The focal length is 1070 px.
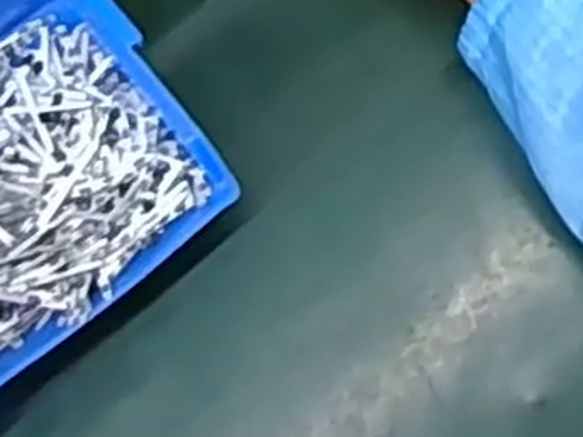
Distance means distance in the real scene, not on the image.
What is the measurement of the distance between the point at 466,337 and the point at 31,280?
166 millimetres

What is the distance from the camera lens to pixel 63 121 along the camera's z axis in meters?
0.425

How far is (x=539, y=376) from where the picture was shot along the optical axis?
16.13 inches

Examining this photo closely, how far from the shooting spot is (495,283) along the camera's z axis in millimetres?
417

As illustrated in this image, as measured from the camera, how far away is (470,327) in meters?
0.417

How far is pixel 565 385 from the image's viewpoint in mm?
407

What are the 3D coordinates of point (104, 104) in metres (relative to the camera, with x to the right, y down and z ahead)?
(-0.073, -0.045, 0.424)

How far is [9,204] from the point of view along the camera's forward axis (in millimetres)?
415

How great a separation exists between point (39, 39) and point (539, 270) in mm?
224

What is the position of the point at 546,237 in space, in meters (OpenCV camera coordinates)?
(0.100, 0.008, 0.415)

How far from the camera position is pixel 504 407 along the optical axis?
41.1cm

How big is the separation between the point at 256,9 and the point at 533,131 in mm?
131

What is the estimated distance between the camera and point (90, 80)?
428 mm

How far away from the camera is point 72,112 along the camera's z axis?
0.425 metres

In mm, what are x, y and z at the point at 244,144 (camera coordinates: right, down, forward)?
(-19, -30, 435)
